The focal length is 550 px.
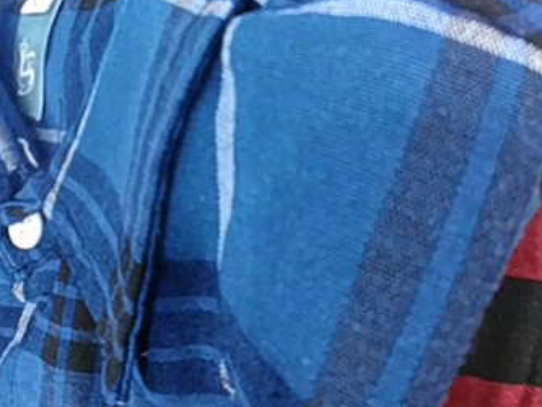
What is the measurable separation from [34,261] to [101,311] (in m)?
0.029

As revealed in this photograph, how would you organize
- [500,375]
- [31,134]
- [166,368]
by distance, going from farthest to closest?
1. [500,375]
2. [31,134]
3. [166,368]

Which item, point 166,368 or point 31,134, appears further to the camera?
point 31,134

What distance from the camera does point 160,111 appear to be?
99 mm

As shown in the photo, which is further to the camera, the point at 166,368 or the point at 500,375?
the point at 500,375

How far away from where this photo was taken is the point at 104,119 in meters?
0.114

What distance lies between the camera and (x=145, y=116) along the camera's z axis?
0.333 feet

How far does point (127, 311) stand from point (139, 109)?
42mm

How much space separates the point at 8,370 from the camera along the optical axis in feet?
0.453

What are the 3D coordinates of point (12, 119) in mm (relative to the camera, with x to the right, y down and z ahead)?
(-70, -22, 138)

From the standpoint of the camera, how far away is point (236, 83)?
86 millimetres

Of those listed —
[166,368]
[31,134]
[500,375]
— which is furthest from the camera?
[500,375]

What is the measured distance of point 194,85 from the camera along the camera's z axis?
9.5 centimetres

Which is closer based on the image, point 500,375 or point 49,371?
point 49,371

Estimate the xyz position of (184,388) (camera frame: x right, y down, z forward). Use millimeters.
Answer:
(-18, 39, 112)

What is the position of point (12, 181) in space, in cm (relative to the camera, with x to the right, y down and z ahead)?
(-6.9, -0.5, 13.7)

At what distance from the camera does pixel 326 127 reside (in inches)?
2.77

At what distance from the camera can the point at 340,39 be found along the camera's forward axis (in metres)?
0.070

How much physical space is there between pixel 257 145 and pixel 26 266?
0.301ft

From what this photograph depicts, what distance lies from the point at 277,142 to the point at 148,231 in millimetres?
40

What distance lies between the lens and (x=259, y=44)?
0.081 m

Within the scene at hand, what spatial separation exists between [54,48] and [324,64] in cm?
9.8
